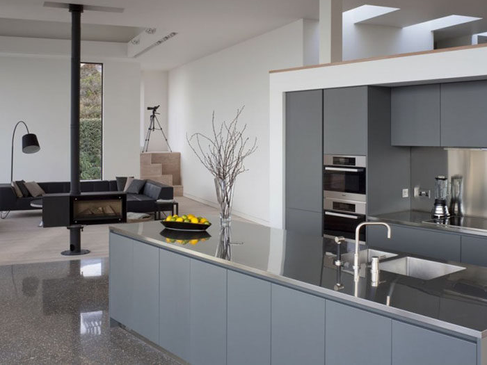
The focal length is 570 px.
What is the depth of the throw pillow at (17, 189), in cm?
1065.6
